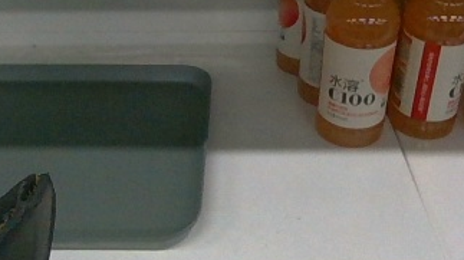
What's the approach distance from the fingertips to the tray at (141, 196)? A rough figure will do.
11 in
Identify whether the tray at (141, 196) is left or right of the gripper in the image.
left
